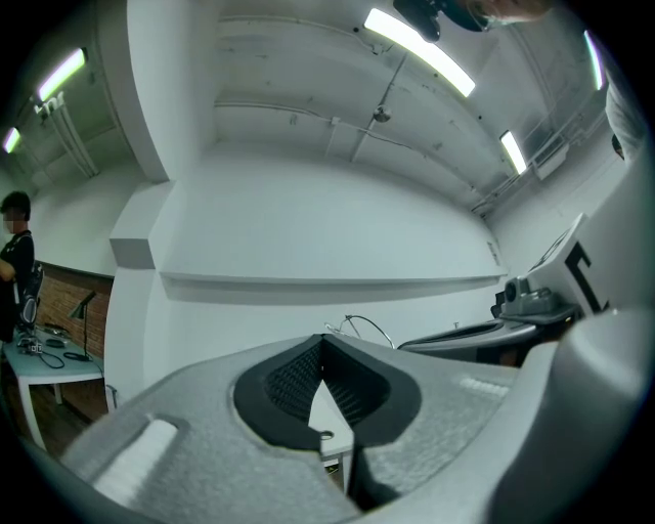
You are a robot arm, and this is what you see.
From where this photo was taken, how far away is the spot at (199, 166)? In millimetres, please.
1121 millimetres.
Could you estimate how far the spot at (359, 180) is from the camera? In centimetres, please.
166.4 centimetres.
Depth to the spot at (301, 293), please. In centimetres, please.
106.8 centimetres.
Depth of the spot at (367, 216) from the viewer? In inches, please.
55.5 inches.
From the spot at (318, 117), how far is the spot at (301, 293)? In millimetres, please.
1765 millimetres.
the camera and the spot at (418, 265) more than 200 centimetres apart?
No.
